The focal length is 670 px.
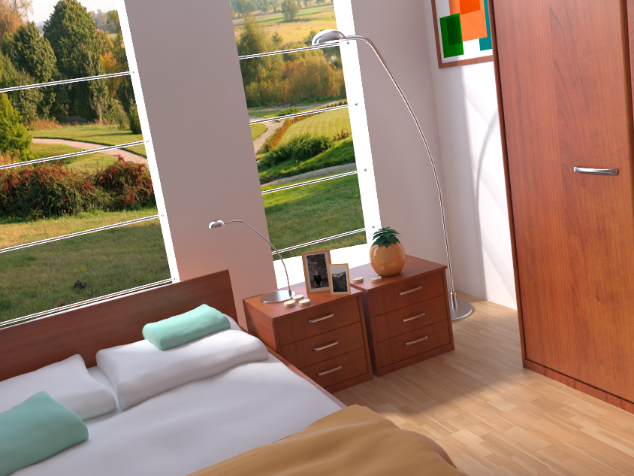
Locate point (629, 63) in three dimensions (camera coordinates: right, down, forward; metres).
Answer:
(1.01, -0.56, 2.17)

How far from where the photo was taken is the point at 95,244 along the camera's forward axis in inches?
203

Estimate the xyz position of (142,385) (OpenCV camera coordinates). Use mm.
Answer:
(-651, 548, 2471)

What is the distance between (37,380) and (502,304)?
2.43 metres

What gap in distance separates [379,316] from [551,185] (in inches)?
37.8

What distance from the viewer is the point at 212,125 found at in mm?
3303

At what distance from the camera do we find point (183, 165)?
10.7 ft

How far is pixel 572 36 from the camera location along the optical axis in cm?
233

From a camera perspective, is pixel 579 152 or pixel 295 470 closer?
pixel 295 470

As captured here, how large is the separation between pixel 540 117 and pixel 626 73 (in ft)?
1.34

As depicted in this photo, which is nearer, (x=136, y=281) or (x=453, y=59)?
(x=453, y=59)

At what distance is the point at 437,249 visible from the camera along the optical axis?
401 cm

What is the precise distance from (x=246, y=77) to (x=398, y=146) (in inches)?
78.4

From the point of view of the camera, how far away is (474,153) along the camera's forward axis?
366cm

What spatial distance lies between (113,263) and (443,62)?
3.02 m

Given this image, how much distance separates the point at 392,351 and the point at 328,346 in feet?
1.15

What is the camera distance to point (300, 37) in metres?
5.33

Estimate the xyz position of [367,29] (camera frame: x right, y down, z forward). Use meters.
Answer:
(0.28, -1.13, 3.61)

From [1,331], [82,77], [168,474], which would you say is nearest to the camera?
[168,474]

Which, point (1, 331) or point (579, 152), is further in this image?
point (1, 331)

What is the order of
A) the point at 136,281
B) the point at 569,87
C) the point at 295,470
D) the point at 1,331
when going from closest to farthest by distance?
the point at 295,470, the point at 569,87, the point at 1,331, the point at 136,281

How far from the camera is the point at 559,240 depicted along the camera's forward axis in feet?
8.58

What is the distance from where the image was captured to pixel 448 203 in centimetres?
398
